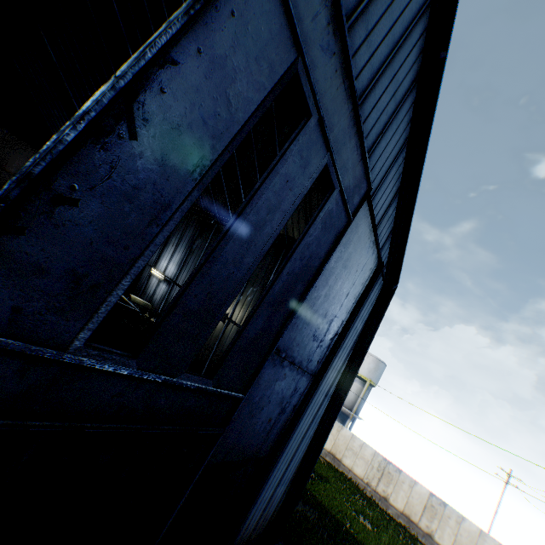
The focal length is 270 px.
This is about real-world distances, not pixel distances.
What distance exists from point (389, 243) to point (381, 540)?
20.1 meters

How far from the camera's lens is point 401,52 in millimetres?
5773

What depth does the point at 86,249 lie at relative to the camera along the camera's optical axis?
2.45 metres

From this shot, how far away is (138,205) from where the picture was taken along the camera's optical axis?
2.66 metres

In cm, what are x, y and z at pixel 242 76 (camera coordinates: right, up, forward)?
(-34, 218, 302)

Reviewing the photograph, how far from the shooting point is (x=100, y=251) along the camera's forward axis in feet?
8.34

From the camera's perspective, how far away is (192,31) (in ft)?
8.21

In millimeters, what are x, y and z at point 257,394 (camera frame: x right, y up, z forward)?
(-334, -2736, 6102)

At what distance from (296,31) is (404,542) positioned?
28873 millimetres

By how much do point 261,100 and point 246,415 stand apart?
5.94 m

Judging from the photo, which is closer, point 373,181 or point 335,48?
point 335,48

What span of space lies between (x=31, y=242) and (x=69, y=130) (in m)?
0.91

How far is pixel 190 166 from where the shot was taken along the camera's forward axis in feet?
9.59

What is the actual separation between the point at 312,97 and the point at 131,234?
3.22 metres

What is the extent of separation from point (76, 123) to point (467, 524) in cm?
3377

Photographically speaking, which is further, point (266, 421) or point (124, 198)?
point (266, 421)

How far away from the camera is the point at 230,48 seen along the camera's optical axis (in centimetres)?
281

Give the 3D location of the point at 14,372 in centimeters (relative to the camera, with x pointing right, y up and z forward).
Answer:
(-223, -86, 236)

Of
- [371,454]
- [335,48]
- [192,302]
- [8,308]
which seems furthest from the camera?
[371,454]

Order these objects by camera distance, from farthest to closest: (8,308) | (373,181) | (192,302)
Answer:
1. (373,181)
2. (192,302)
3. (8,308)

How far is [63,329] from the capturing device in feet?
8.31

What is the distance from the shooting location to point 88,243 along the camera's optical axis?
2447mm

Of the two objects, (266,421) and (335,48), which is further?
(266,421)
